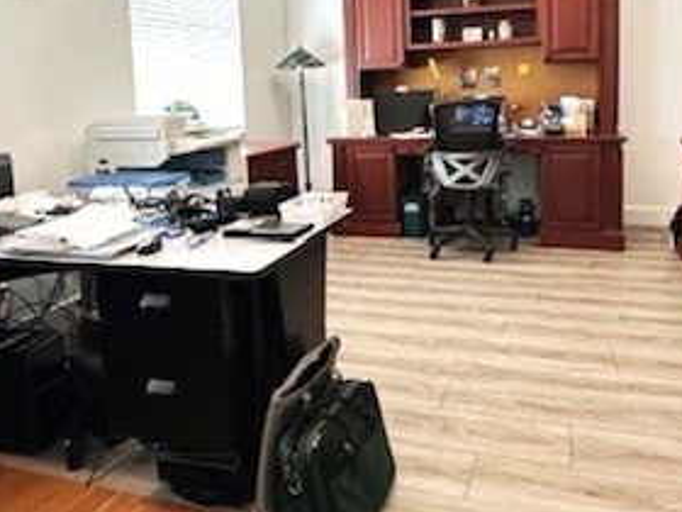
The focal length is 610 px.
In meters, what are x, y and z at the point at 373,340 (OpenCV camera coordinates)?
(0.17, 0.37, 3.04)

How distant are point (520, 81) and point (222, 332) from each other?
390cm

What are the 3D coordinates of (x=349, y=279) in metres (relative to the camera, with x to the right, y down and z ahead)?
(0.07, 0.11, 3.97)

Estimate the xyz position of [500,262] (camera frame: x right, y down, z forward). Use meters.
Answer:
(1.11, 0.00, 4.19)

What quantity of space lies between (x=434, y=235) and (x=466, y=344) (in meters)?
1.55

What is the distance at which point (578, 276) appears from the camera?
3796 mm

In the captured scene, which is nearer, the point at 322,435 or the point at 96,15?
the point at 322,435

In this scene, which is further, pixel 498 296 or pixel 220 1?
pixel 220 1

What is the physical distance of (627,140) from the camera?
4299mm

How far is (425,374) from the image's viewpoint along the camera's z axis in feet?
8.83

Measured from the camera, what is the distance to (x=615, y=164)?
4155 millimetres

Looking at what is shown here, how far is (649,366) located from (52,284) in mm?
2862

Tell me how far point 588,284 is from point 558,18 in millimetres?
2014

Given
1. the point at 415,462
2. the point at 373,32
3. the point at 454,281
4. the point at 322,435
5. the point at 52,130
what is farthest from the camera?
the point at 373,32

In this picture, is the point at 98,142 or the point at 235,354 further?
the point at 98,142

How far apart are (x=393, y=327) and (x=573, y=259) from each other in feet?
5.45

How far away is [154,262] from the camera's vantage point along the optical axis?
1.73 metres

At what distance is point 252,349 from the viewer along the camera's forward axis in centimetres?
187

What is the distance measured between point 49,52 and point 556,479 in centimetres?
295

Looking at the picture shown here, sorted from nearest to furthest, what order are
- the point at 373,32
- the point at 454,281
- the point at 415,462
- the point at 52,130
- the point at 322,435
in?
1. the point at 322,435
2. the point at 415,462
3. the point at 52,130
4. the point at 454,281
5. the point at 373,32

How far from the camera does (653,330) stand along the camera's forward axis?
9.81ft

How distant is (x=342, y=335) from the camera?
3.13 metres

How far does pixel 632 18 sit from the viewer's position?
4450 millimetres
